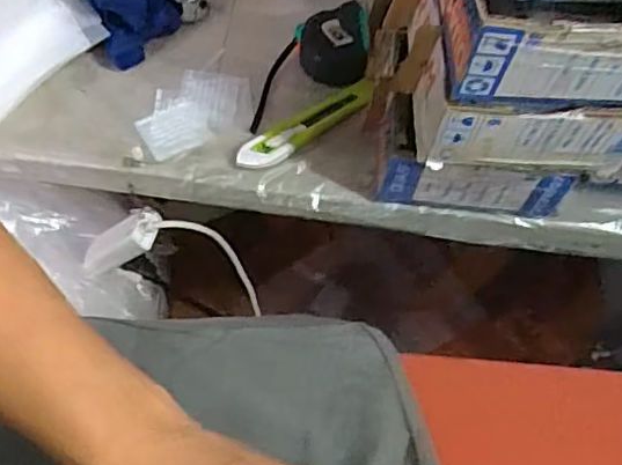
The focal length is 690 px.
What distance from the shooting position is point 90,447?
312mm

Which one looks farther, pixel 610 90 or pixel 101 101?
pixel 101 101

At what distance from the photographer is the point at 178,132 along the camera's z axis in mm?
647

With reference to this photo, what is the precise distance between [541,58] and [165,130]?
356 mm

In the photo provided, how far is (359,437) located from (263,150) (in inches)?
12.23

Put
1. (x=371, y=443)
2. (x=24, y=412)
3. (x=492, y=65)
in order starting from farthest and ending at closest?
1. (x=492, y=65)
2. (x=371, y=443)
3. (x=24, y=412)

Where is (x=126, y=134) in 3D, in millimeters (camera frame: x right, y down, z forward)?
(-174, -93, 641)

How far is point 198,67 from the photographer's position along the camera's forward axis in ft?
2.264

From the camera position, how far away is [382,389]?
1.318 ft

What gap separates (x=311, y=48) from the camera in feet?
2.204

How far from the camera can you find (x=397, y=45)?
2.070 feet

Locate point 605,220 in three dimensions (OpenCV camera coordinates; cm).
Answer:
(26.9, -1.1, 63.1)

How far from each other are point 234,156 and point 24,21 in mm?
244

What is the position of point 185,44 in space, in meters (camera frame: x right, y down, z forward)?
(-0.131, -0.197, 0.705)

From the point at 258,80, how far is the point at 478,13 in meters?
0.300

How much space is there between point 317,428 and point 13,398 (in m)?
0.164

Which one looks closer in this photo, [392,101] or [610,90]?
[610,90]

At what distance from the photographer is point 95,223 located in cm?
78.3

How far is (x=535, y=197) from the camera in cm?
59.1

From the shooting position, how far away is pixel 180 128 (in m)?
0.649

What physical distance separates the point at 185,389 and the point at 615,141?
35.1 cm

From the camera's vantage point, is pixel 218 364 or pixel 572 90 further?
pixel 572 90

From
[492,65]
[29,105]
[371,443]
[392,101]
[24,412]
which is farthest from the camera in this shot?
[29,105]
